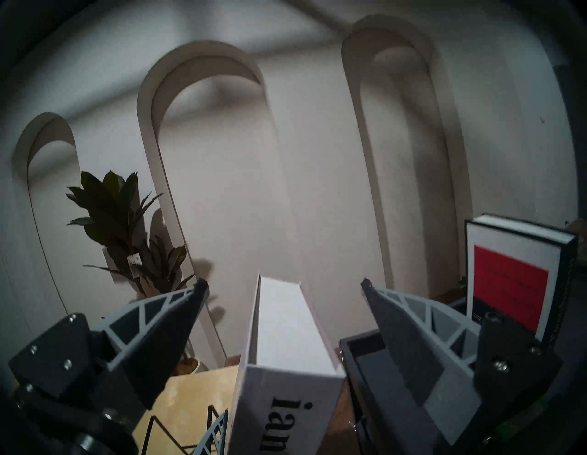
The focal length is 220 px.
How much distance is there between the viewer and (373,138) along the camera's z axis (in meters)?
1.539

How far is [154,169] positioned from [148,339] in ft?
5.016

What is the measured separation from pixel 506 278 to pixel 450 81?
69.24 inches

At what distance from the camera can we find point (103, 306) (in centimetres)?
155.1

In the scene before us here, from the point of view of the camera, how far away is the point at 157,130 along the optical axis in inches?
55.21

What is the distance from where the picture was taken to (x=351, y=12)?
1209 mm

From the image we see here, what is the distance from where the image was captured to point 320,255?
1436 millimetres

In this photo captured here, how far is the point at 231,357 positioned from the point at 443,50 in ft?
9.328

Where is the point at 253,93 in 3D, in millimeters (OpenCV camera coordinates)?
(-230, -880, 1419)

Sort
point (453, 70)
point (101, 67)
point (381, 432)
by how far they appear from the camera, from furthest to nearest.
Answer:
point (453, 70) → point (101, 67) → point (381, 432)

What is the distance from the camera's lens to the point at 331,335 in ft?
5.050

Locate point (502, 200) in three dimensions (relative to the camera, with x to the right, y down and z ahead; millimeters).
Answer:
(1695, -205, 1489)

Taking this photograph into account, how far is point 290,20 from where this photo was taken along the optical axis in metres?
1.191

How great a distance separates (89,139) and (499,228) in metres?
1.881

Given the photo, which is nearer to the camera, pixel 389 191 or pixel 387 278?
pixel 389 191

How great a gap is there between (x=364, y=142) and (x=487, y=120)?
1004 mm

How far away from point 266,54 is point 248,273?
143.2 cm

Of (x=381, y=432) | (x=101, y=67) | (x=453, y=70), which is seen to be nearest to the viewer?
(x=381, y=432)

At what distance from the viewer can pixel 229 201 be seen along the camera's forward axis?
152.1cm

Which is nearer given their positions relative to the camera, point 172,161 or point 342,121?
point 342,121

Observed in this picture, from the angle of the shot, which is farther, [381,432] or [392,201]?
[392,201]

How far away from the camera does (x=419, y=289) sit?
5.753 feet

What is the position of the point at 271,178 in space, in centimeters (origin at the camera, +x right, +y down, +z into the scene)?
(-11.8, -32.2, 151.4)
